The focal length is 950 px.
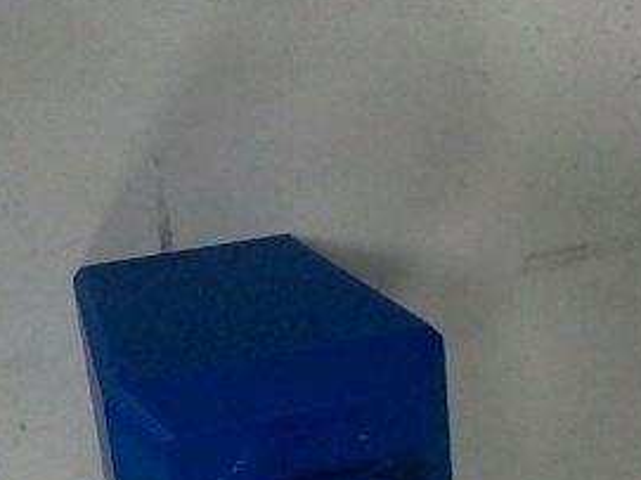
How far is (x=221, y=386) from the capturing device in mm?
116

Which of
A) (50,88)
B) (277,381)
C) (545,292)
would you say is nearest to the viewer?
(277,381)

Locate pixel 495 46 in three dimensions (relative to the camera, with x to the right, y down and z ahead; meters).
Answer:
(0.036, -0.040, 0.198)

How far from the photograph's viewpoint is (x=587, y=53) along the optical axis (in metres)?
0.206

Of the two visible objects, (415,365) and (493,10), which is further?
(493,10)

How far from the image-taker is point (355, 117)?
190mm

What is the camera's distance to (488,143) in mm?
202

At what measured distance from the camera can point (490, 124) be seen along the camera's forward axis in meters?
0.201

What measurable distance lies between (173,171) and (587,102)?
0.092 meters

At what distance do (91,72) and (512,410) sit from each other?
0.393 ft

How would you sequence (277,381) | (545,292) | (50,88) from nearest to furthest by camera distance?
1. (277,381)
2. (50,88)
3. (545,292)

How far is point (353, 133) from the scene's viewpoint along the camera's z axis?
0.190 metres

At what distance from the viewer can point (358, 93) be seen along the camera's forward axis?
0.189 m

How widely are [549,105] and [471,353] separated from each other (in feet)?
0.185

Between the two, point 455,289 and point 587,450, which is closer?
point 455,289

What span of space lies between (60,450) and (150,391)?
7.5 cm

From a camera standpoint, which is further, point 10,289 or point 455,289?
point 455,289

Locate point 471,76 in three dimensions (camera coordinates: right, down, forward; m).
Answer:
(0.031, -0.034, 0.197)

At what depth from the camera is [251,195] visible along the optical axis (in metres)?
0.185

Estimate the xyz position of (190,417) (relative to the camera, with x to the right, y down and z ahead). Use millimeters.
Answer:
(-16, 22, 113)

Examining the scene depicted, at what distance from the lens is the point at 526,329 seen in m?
0.214

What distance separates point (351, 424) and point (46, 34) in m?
0.092

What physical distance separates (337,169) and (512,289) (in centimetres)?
5.1
